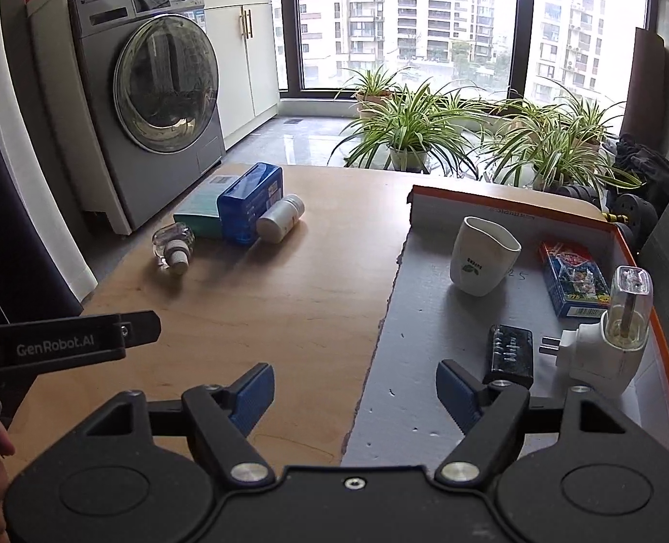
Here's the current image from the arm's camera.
The distance between the lens and the plug-in vaporiser at pixel (609, 344) is one hundred eighty-four millimetres.
Given the spot at pixel (362, 451) and the spot at pixel (78, 259), the farther one from the lens is the spot at pixel (78, 259).
When the black block at pixel (510, 354) and the card box at pixel (573, 279) are compared by camera distance, the farther is the card box.
The distance between the camera and the white cup at pixel (481, 257) comes out to two hundred seventy-one millimetres.
From the viewpoint of this photo, the spot at pixel (412, 45) is one thousand five hundred seventy-eight millimetres away.
As far as I can tell, the spot at pixel (155, 154) is one thousand eighty-one millimetres from the camera.
